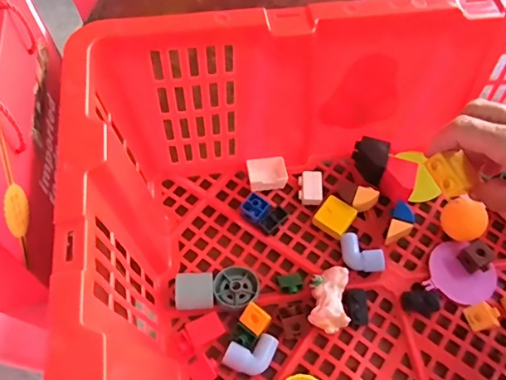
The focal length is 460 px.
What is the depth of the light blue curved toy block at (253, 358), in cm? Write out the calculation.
Edges: (265, 333), (246, 374)
Physical size ≈ 3.7 cm
Apparent size = √((265 − 246)² + (374 − 333)²) = 45 px
Distance = focal length × physical size / apparent size = 460 × 3.7 / 45 = 37.8 cm
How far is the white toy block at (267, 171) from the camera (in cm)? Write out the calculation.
Edges: (248, 176), (287, 172)
Physical size ≈ 3.8 cm
Apparent size = √((287 − 248)² + (176 − 172)²) = 39 px
Distance = focal length × physical size / apparent size = 460 × 3.8 / 39 = 44.8 cm
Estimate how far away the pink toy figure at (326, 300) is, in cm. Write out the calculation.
Edges: (330, 267), (332, 333)
Physical size ≈ 5.5 cm
Apparent size = √((332 − 330)² + (333 − 267)²) = 66 px
Distance = focal length × physical size / apparent size = 460 × 5.5 / 66 = 38.3 cm
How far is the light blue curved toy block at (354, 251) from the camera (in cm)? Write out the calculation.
Edges: (340, 242), (385, 268)
Physical size ≈ 4.6 cm
Apparent size = √((385 − 340)² + (268 − 242)²) = 52 px
Distance = focal length × physical size / apparent size = 460 × 4.6 / 52 = 40.7 cm
